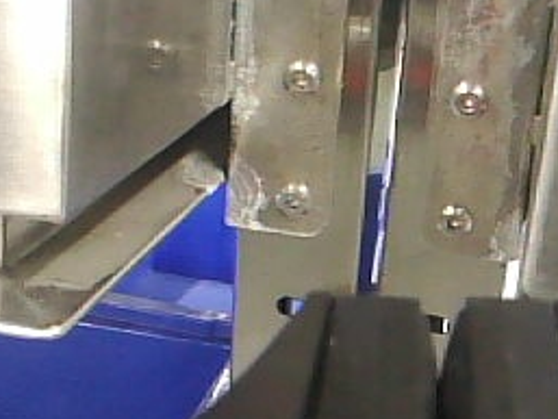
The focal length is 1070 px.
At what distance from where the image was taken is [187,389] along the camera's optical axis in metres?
0.873

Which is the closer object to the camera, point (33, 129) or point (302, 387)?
point (302, 387)

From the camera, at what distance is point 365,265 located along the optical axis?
1.383 ft

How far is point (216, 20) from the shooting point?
0.367 metres

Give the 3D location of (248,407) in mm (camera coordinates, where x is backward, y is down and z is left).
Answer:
(-95, 17, 2)

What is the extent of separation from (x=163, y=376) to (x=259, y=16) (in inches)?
21.42

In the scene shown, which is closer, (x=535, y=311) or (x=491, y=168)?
(x=535, y=311)

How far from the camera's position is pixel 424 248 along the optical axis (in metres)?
0.392

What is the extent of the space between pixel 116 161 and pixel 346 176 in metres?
0.129

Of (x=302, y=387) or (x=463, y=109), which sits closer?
(x=302, y=387)

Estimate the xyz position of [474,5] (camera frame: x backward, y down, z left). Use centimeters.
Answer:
(-34.8, -6.7, -6.4)

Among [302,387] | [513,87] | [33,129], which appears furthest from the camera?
[513,87]

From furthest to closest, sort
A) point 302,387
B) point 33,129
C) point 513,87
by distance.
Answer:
point 513,87 → point 33,129 → point 302,387

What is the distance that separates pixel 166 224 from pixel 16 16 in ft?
0.402

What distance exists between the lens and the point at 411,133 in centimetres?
37.4

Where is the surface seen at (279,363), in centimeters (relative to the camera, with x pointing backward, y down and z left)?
(-10.4, 1.5, 0.0)

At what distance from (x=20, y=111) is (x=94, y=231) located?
0.281 ft

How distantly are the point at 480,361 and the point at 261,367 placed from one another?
0.067 feet

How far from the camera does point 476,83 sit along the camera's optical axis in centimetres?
35.3

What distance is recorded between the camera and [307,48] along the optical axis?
0.380m

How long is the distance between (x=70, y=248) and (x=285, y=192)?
0.104 m

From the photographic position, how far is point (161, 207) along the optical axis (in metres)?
0.375

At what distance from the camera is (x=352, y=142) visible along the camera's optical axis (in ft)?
1.305
